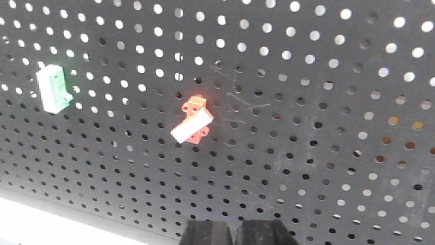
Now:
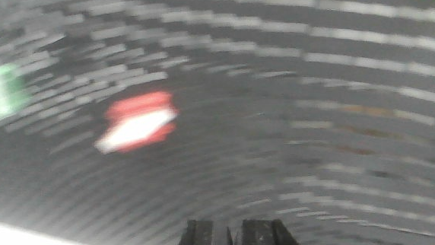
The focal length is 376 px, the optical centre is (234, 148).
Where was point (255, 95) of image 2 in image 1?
[328, 108]
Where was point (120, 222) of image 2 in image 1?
[180, 205]
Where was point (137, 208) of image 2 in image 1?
[198, 195]
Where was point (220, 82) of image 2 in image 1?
[296, 92]
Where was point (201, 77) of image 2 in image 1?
[279, 85]
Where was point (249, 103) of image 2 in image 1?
[320, 114]
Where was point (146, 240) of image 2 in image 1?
hidden
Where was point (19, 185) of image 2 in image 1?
[96, 159]
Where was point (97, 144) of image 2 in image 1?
[171, 134]
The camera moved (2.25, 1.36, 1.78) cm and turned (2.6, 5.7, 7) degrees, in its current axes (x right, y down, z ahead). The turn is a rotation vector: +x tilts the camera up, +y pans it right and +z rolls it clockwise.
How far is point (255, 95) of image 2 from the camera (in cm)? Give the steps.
Same point in image 1: (328, 108)
Lens distortion: small
Without the rotation = (328, 108) rotated by (-2.6, -5.7, -7) degrees = (284, 117)
Disparity in x = 284 − 255 = 29 px
Pixels from centre = 284 − 234 = 50 px
Depth = (focal length × move right − pixels from centre × move ahead) / disparity = (376 × 2.25 − 50 × 1.78) / 29 = (846 − 89) / 29 = 757 / 29 = 26.1 cm
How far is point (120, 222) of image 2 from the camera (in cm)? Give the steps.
Same point in image 1: (180, 205)
Lens distortion: small
Without the rotation = (180, 205) rotated by (-2.6, -5.7, -7) degrees = (149, 232)
Disparity in x = 149 − 120 = 29 px
Pixels from centre = 149 − 234 = -85 px
Depth = (focal length × move right − pixels from centre × move ahead) / disparity = (376 × 2.25 − (-85) × 1.78) / 29 = (846 − (-151.3)) / 29 = 997.3 / 29 = 34.4 cm
